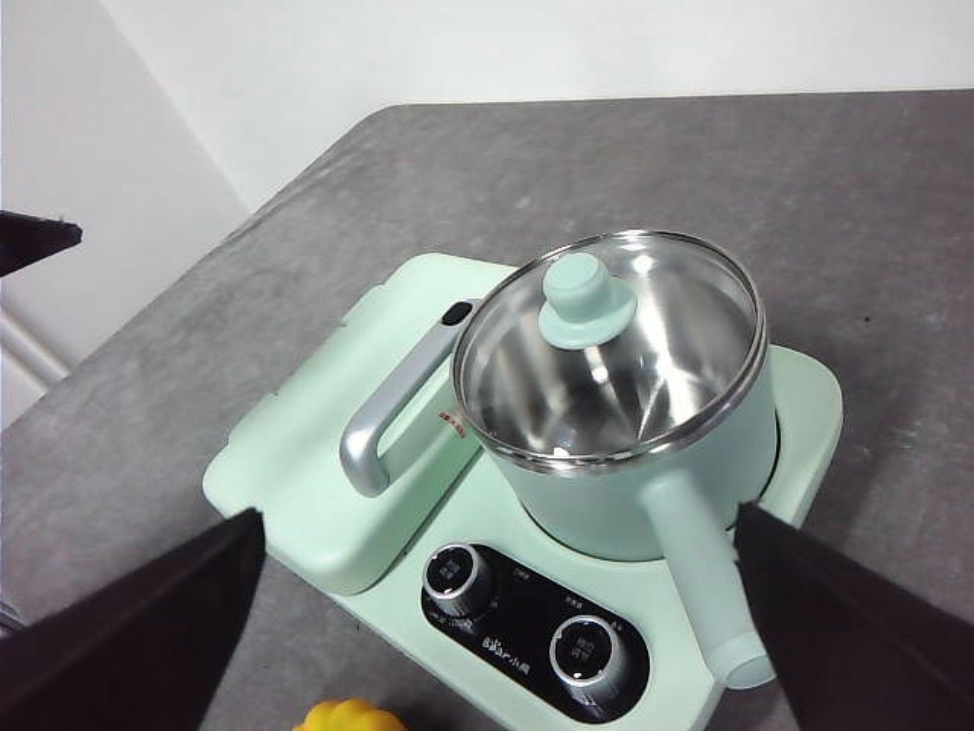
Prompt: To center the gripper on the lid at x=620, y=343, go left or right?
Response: right

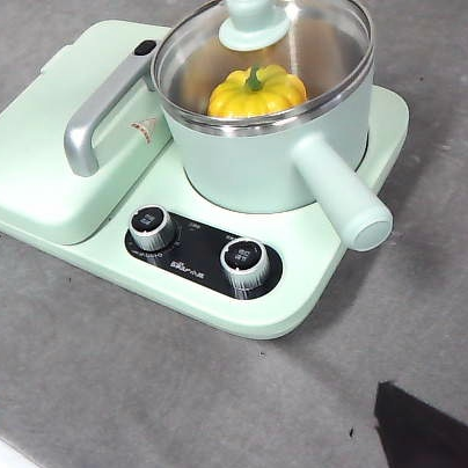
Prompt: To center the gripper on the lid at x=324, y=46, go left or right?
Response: right

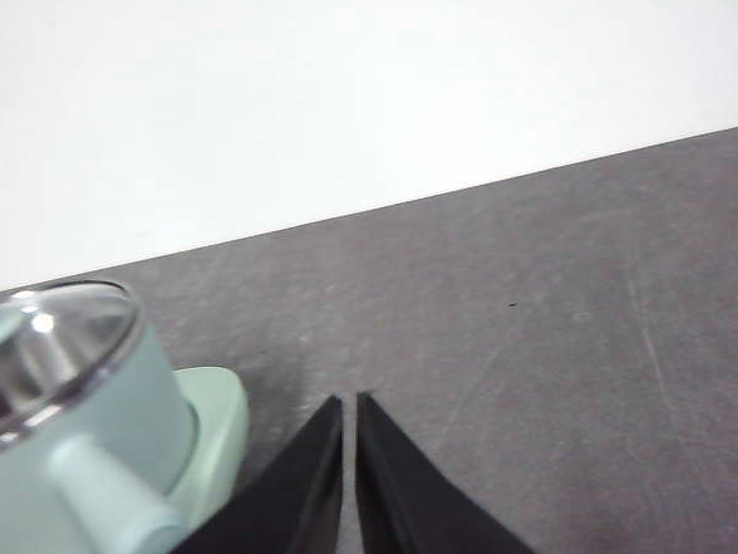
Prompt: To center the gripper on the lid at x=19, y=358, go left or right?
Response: left

